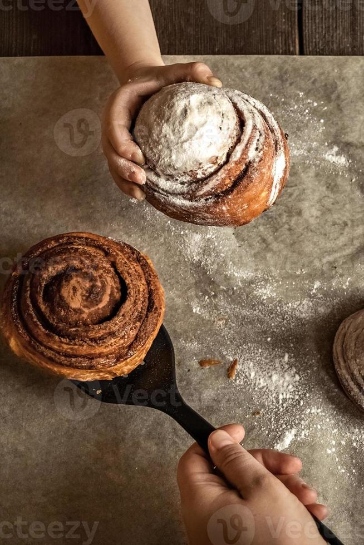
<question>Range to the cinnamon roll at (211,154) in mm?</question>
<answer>The depth is 489 millimetres.</answer>
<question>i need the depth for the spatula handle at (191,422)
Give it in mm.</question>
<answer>The camera is 540 millimetres from the spatula handle at (191,422).</answer>
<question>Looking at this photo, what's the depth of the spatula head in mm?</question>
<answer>Close to 561 millimetres.</answer>
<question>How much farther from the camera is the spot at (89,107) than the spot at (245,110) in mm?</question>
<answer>About 108 millimetres further away.</answer>
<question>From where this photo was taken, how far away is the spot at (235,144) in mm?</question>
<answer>It's roughly 497 millimetres from the lens.</answer>
